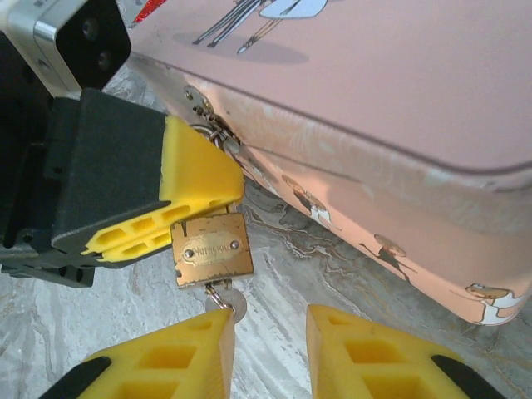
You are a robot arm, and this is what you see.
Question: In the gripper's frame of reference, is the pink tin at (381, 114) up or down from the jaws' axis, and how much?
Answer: 5.7 cm up

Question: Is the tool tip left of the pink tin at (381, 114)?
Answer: yes

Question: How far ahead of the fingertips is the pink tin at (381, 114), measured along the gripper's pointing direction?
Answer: 1.0 cm

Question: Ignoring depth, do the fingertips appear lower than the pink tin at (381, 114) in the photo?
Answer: yes

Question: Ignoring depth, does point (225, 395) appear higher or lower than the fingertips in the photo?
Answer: lower

